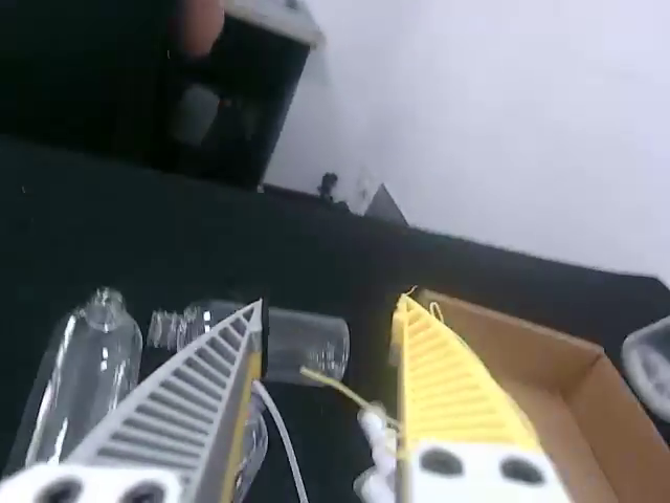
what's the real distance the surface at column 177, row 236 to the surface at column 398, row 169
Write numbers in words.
Forty-one inches.

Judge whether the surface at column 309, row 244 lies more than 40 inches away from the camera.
No.

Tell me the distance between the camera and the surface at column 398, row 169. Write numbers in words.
Fifty-four inches.

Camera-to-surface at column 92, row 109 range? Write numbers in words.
Twenty-four inches.

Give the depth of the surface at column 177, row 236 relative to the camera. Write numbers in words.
Sixteen inches.

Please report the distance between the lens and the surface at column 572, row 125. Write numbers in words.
Thirty-three inches.

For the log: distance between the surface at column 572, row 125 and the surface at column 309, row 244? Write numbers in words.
Twenty-five inches.

